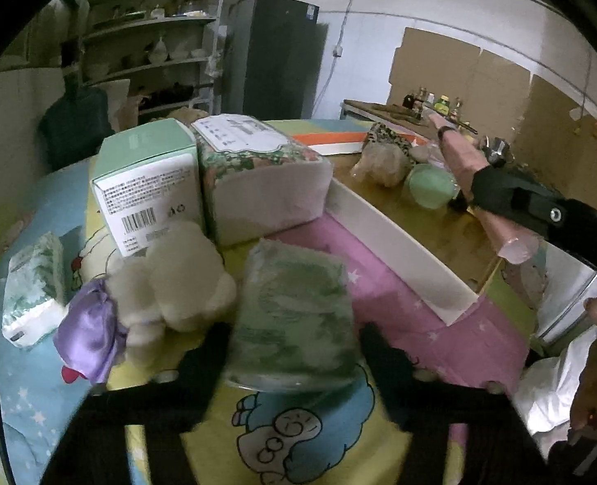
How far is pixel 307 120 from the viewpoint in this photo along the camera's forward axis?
45.9 centimetres

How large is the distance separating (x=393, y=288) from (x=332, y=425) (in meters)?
0.097

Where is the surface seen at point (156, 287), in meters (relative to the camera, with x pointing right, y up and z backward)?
(-0.061, -0.018, -0.095)

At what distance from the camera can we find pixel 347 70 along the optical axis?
1.665m

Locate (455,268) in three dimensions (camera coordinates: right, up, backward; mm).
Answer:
(132, -20, -181)

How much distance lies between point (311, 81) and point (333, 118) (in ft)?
1.341

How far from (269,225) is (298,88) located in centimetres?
216.4

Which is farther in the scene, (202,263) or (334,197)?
(334,197)

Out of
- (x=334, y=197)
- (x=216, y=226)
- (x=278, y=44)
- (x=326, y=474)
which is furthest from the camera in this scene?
(x=278, y=44)

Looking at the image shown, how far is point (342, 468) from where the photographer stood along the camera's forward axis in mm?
76

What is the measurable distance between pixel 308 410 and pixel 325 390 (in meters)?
0.013

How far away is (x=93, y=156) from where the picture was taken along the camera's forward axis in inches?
10.57

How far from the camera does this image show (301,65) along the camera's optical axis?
1.732 m

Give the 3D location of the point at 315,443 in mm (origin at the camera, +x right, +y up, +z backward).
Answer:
(8, -88, -85)

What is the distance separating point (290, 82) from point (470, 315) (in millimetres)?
2153

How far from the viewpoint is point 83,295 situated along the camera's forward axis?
0.082 m

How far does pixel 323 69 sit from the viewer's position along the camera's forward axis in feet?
6.009

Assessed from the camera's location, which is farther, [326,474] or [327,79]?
[327,79]

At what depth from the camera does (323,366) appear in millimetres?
94

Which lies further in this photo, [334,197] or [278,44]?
[278,44]

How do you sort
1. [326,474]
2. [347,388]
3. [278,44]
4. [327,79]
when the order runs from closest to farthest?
[326,474] → [347,388] → [278,44] → [327,79]

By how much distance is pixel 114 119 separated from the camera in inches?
33.38

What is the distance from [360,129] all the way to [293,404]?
1.645 feet
